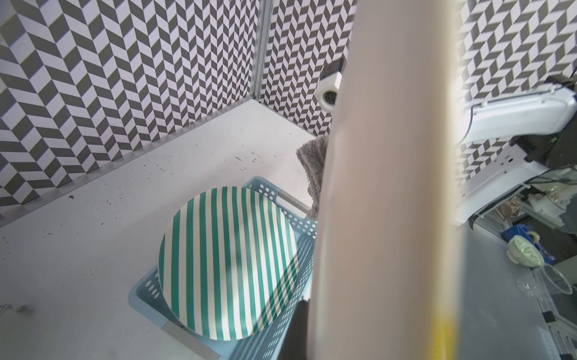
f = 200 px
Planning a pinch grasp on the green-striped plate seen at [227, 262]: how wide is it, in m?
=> Roughly 0.242 m
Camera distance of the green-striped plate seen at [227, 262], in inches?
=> Roughly 13.7 in
